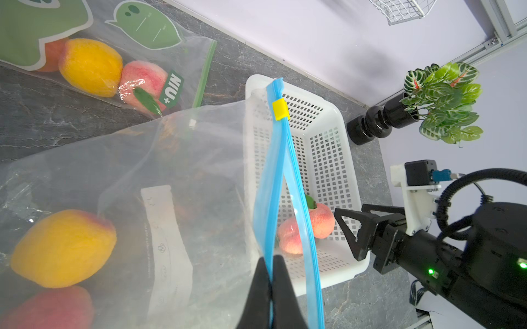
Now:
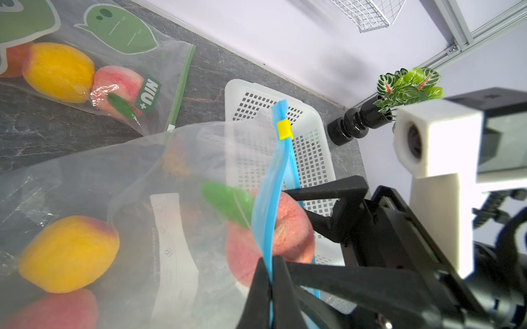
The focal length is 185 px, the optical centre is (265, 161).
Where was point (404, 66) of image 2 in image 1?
[435, 61]
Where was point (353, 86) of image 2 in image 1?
[377, 83]
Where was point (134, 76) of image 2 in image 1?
[159, 70]
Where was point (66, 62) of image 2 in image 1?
[97, 57]
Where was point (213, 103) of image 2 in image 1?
[232, 99]
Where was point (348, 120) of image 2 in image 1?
[370, 118]
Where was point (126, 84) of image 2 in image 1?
[152, 78]
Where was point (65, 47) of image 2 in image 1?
[97, 43]
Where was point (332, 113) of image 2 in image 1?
[352, 111]
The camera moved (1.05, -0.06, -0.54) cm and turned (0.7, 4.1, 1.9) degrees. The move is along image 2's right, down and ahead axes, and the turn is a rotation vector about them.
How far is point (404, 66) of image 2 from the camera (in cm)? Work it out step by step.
In image 1: (435, 61)
Lens distortion: small, but non-square pixels can throw off triangulation
Estimated depth ≈ 67.2 cm
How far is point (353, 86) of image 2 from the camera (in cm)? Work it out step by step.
In image 1: (377, 83)
Lens distortion: small
With the camera's turn undone = (377, 83) rotated by (-0.7, -4.1, -1.9) degrees = (357, 85)
Disparity in x = 357 − 353 = 4 px, too small to triangulate
Estimated depth ≈ 74.1 cm
